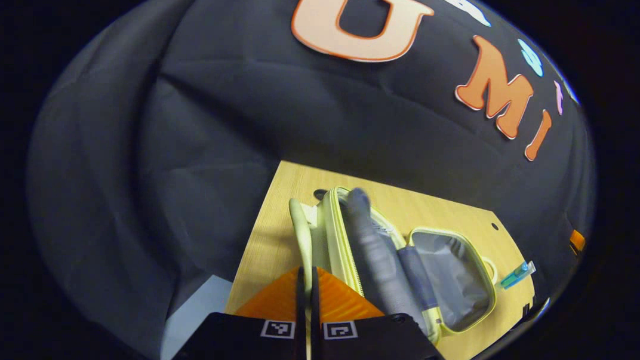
Along the camera's viewing axis, the open pale-yellow suitcase at pixel (454, 272) is 13.2 inches out.
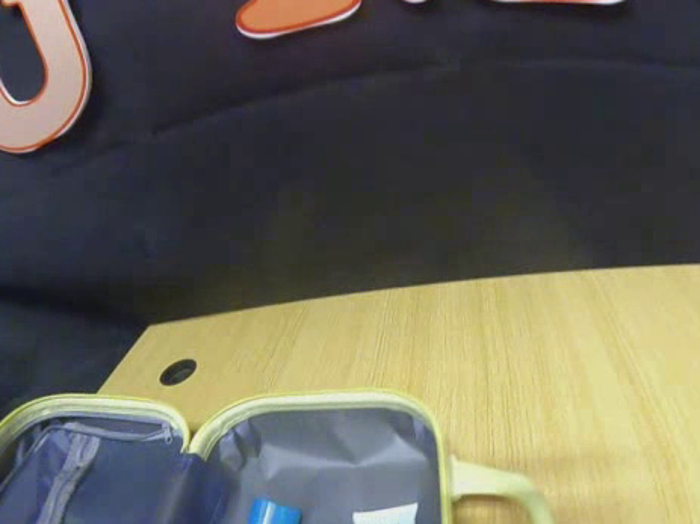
Along the camera's viewing axis, the point at (278, 175) is 21.3 inches out.
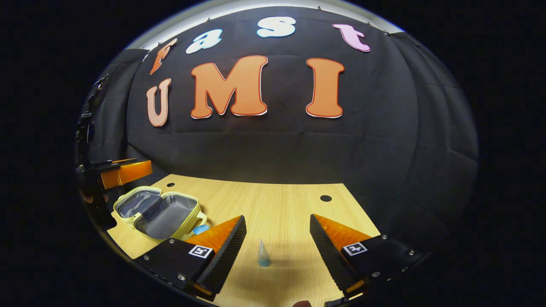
Along the camera's viewing axis, the wooden table at pixel (273, 201) is 22.0 inches out.
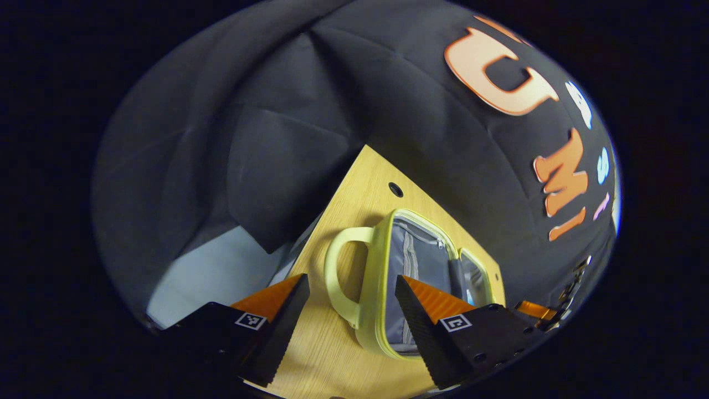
Along the camera's viewing axis, the table at pixel (365, 183) is 16.9 inches out.
